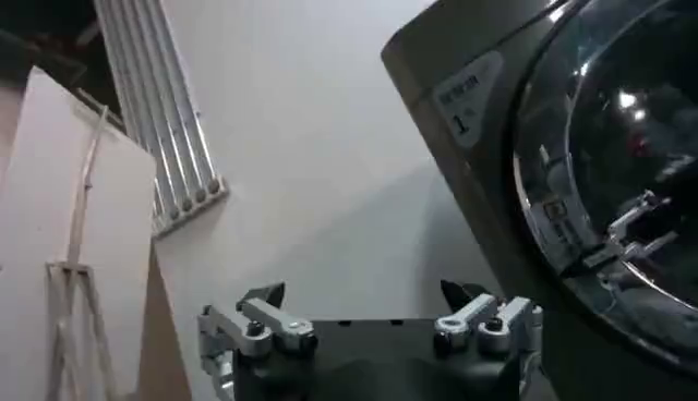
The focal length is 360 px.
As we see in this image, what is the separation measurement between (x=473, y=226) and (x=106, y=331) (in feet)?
3.789

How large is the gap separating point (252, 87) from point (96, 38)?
75.89 inches

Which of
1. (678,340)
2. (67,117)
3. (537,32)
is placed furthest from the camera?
(67,117)

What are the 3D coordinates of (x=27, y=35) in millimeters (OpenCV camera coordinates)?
(-2331, -1229, 2598)

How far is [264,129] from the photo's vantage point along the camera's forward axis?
1.689 m

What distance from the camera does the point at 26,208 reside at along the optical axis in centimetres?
93.9

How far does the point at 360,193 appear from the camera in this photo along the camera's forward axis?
145.5 cm

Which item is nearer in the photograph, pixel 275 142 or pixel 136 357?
pixel 136 357

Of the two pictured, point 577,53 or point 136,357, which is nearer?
point 577,53

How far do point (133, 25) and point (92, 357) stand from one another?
2004 mm

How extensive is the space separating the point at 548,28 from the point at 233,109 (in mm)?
1525

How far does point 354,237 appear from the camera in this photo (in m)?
1.444

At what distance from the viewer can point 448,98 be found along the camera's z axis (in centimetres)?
58.9

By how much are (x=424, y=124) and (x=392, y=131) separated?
2.691 feet

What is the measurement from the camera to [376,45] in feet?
4.922

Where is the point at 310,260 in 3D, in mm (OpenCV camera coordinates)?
(-167, 234, 1512)

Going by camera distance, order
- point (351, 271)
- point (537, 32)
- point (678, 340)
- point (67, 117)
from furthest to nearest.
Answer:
1. point (351, 271)
2. point (67, 117)
3. point (537, 32)
4. point (678, 340)

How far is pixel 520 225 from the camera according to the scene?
0.512m

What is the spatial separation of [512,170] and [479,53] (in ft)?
0.670

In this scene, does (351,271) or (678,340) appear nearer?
(678,340)

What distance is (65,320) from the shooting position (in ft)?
3.162

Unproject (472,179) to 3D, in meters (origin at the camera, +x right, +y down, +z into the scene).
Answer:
(0.194, -0.041, 0.569)

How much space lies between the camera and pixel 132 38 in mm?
2163
